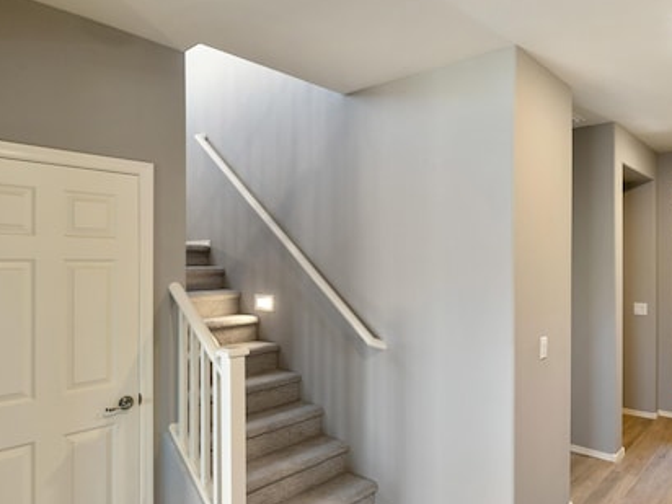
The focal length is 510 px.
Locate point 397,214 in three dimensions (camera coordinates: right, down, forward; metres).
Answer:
(0.36, -0.21, 2.96)

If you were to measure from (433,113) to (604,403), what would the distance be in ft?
8.35

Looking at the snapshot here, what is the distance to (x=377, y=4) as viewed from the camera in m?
2.13

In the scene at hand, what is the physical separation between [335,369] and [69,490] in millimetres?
1517

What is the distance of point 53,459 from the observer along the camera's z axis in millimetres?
2257

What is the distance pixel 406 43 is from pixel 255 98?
1785 mm

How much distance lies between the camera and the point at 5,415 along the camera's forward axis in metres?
2.16

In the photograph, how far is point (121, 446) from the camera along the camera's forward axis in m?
2.44

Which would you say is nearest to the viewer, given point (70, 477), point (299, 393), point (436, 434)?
point (70, 477)

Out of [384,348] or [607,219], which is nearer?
[384,348]

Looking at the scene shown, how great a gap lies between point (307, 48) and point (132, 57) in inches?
31.4

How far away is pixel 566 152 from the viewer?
9.58 ft

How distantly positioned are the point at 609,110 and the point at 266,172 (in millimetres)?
2452

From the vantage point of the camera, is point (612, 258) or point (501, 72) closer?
point (501, 72)

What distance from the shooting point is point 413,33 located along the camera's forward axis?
93.9 inches

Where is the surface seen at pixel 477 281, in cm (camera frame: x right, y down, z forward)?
(73, 15, 255)

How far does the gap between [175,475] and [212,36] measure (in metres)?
2.04

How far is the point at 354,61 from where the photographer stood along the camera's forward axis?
2.75 m

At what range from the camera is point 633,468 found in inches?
133

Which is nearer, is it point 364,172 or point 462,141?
point 462,141

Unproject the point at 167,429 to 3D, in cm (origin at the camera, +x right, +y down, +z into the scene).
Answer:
(-79, 86, 254)

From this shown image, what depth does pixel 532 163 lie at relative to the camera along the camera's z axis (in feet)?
8.47

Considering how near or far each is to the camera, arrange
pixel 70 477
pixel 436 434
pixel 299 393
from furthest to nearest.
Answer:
pixel 299 393 → pixel 436 434 → pixel 70 477
